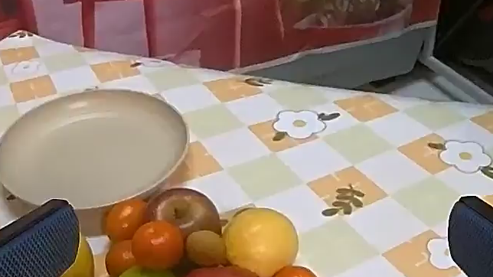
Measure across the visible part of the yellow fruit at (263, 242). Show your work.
True span: about 5.8 cm
Edge pixels: (226, 225), (296, 257)
Span in the image = sqrt((296 - 226)^2 + (257 - 225)^2) = 77 px
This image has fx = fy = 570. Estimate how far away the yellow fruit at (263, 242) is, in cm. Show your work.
Depth = focal length * true span / span in the image = 570 * 5.8 / 77 = 42.9 cm
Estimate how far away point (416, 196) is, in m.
0.52
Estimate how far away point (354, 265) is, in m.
0.44
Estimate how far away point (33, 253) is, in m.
0.11
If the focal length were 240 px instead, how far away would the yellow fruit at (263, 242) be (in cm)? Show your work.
Depth = focal length * true span / span in the image = 240 * 5.8 / 77 = 18.1 cm
